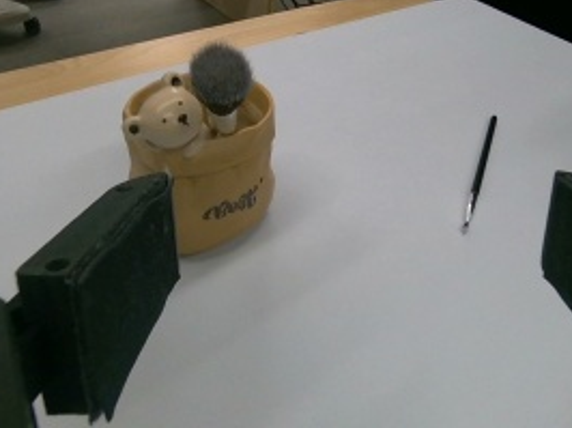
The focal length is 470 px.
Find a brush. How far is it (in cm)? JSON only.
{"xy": [222, 80], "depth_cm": 17.1}
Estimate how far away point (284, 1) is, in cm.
183.6
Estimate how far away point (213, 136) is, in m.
0.228
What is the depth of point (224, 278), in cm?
25.7
